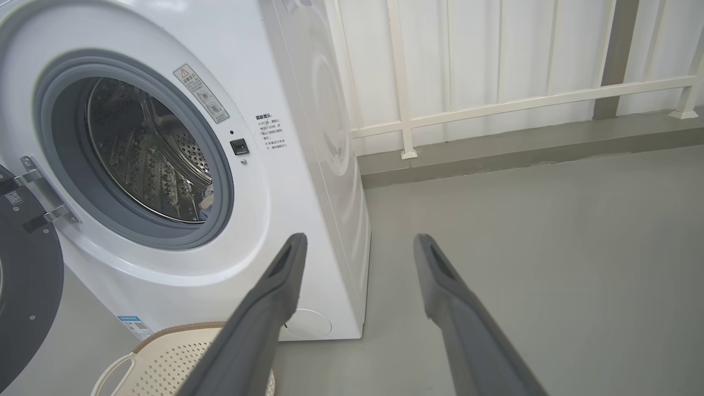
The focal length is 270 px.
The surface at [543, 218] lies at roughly 30 inches from the camera.
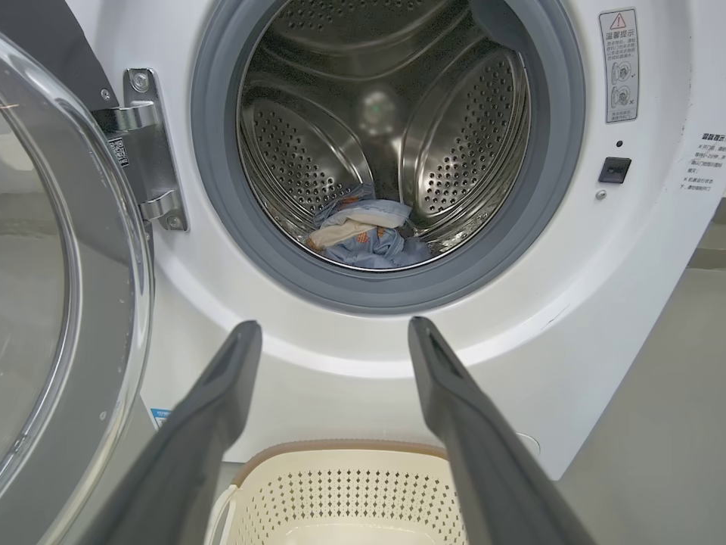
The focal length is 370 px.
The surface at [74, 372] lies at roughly 9 inches from the camera.
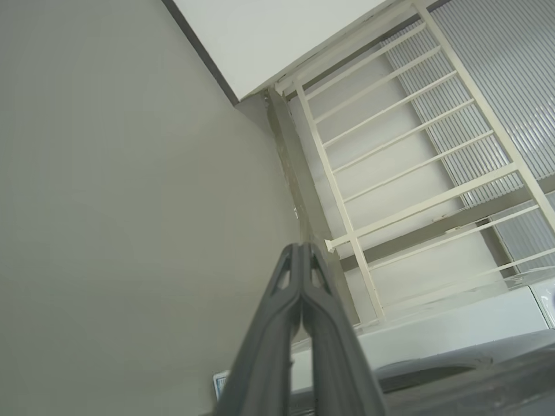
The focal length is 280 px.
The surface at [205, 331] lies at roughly 28 inches from the camera.
